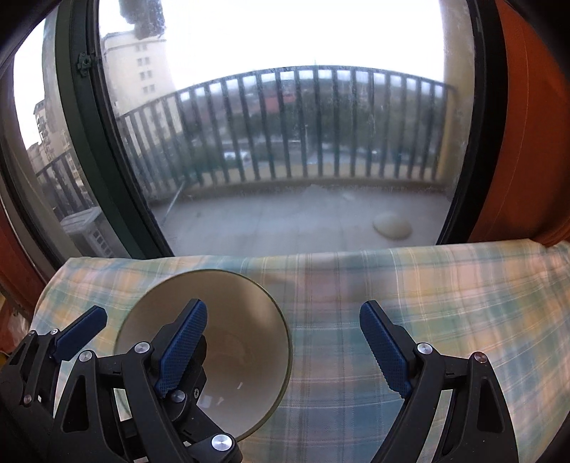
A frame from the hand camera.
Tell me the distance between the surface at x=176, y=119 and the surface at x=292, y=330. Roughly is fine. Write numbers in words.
thirty-seven centimetres

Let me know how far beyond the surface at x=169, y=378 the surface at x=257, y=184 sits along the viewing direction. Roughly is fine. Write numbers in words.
thirty-three centimetres

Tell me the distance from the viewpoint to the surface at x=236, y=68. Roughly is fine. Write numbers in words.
twenty-five centimetres

